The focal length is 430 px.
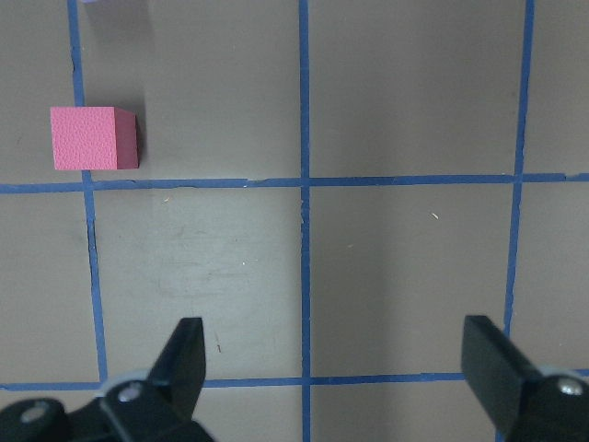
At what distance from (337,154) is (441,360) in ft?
0.91

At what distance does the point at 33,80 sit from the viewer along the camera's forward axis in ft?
1.49

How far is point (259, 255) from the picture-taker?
1.612ft

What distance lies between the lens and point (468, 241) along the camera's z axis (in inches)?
19.48

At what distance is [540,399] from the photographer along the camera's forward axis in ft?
0.32

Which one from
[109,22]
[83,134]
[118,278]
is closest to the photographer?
[83,134]

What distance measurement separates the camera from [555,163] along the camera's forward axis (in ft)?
1.58

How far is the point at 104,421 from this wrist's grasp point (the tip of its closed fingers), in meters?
0.09

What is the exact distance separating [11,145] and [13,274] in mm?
146

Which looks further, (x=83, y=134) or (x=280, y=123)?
(x=280, y=123)

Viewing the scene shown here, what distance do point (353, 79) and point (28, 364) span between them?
0.50 meters

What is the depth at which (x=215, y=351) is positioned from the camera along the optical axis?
50.8cm

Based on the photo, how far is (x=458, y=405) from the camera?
1.731 feet

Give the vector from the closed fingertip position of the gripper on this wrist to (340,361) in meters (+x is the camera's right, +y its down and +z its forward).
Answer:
(0.035, 0.131, 0.355)

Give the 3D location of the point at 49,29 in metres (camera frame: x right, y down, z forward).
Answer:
(-0.264, -0.199, 0.447)

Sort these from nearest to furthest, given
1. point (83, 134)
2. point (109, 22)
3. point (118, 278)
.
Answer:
point (83, 134) < point (109, 22) < point (118, 278)

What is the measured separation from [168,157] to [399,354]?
1.154ft

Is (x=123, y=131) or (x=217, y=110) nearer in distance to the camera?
(x=123, y=131)

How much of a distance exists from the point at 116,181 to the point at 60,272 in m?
0.12

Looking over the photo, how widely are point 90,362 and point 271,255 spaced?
0.821 feet

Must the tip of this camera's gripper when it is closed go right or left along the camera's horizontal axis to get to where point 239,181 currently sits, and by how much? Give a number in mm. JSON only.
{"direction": "left", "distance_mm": 81}

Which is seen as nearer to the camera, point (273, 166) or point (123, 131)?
point (123, 131)

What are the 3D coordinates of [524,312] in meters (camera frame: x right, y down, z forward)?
(0.264, 0.111, 0.510)

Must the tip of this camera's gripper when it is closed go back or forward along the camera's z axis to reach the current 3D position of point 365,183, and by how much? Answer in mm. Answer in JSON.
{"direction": "forward", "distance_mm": 322}

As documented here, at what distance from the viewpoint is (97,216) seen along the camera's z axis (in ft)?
1.57

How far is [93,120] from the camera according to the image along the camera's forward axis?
40.6 cm

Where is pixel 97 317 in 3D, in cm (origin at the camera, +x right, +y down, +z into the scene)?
(-23.7, 11.3, 49.8)
